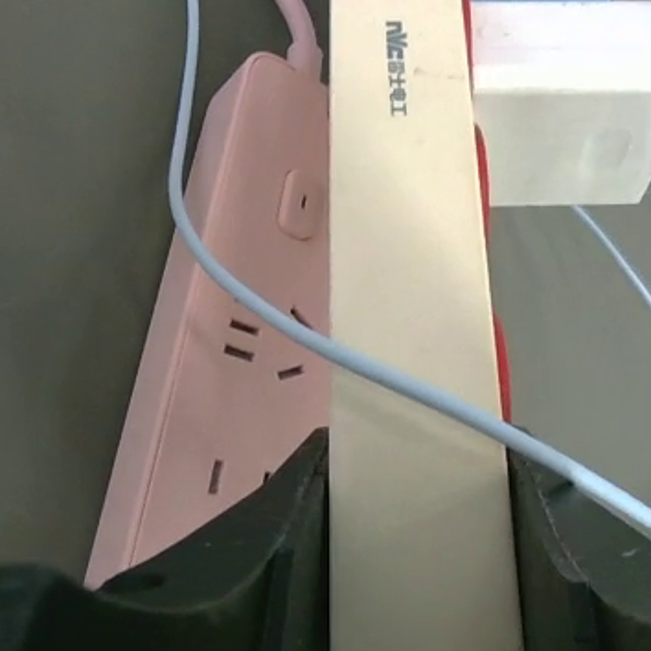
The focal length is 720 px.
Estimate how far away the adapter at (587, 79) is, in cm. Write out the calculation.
Real span ≈ 5.3 cm
Endpoints: (587, 4), (587, 203)
Span in the image = 203 - 4 = 199 px
Depth = focal length · real span / span in the image = 720 · 5.3 / 199 = 19.2 cm
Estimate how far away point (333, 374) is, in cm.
12.1
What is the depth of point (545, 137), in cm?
18.8
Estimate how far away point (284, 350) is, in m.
0.17
